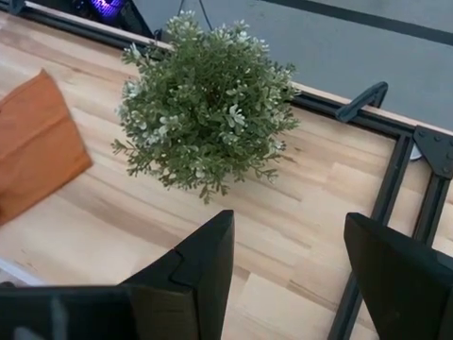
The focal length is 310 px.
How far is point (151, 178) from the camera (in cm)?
46.8
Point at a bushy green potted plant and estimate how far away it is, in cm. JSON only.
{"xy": [204, 104], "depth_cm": 27.6}
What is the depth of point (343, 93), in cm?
141.8
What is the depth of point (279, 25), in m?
1.591
